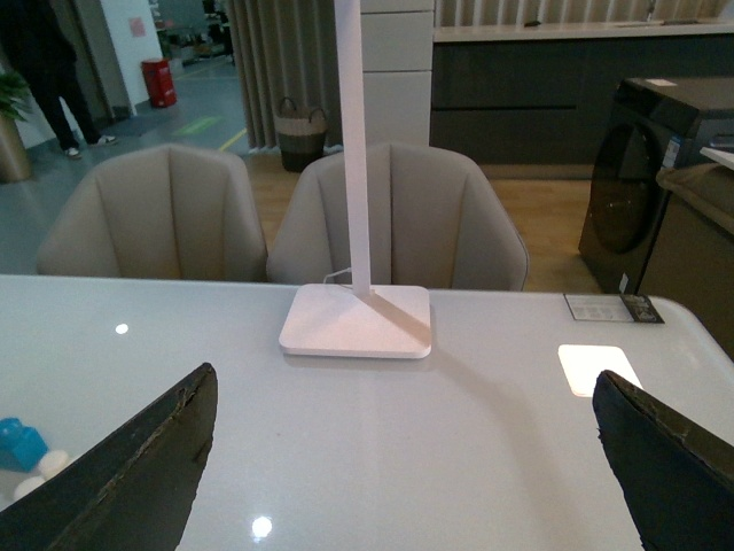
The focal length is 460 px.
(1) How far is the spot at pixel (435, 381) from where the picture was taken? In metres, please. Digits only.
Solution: 0.617
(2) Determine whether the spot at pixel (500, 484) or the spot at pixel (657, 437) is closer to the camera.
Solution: spot at pixel (657, 437)
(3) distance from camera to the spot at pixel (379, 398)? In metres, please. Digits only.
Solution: 0.594
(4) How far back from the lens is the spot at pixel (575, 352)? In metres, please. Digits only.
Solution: 0.657
